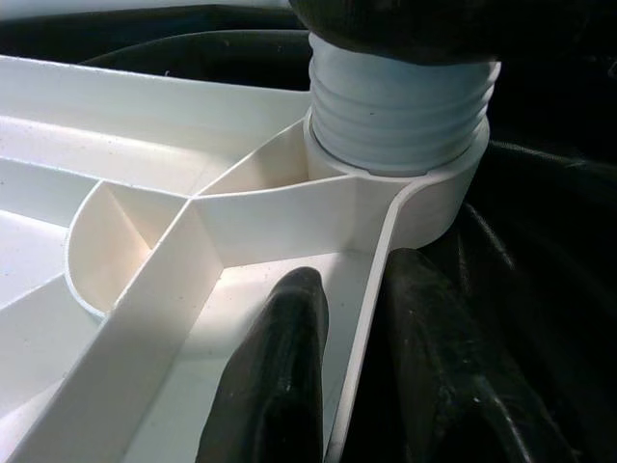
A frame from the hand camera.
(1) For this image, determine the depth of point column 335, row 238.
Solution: About 4.9 inches
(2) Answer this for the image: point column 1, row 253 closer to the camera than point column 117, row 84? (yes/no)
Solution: Yes
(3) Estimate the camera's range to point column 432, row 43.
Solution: About 2.4 inches
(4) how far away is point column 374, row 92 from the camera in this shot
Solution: About 3.4 inches
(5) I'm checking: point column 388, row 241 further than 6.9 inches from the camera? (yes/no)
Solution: No
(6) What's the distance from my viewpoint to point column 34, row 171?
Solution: About 5.6 inches
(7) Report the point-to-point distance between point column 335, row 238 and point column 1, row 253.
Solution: About 5.0 inches
